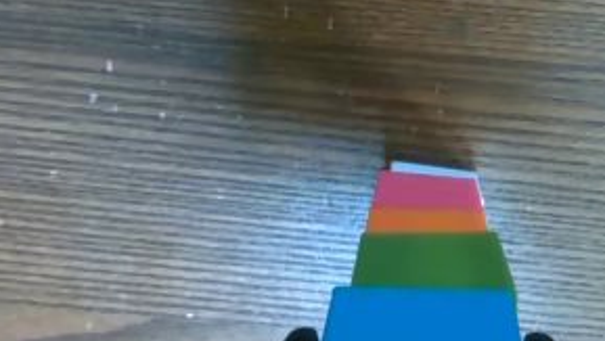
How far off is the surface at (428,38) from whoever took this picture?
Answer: 19.5 centimeters or so.
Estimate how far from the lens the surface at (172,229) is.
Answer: I'd estimate 22.1 centimeters.
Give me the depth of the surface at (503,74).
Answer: 19.3 centimeters from the camera.
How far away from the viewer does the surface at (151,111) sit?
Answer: Depth: 21.3 centimeters.
